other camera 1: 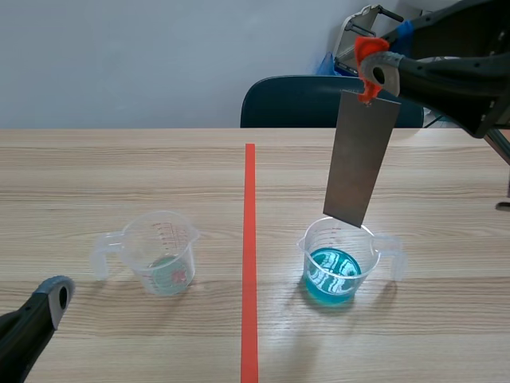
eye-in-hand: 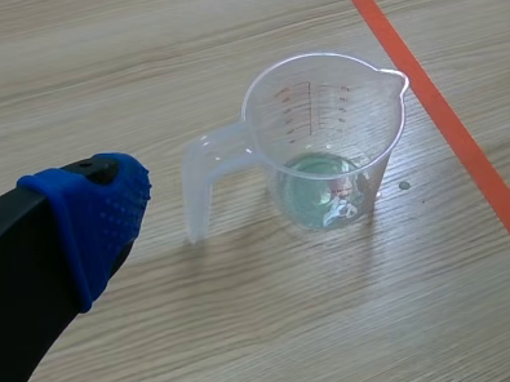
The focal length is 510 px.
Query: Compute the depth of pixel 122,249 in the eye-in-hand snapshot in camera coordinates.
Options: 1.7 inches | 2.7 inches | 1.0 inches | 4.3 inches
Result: 4.3 inches
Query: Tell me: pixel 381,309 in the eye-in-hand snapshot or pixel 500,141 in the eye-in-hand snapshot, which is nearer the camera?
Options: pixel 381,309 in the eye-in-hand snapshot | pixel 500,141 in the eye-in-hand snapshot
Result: pixel 381,309 in the eye-in-hand snapshot
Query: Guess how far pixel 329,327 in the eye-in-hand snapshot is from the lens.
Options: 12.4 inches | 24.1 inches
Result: 12.4 inches
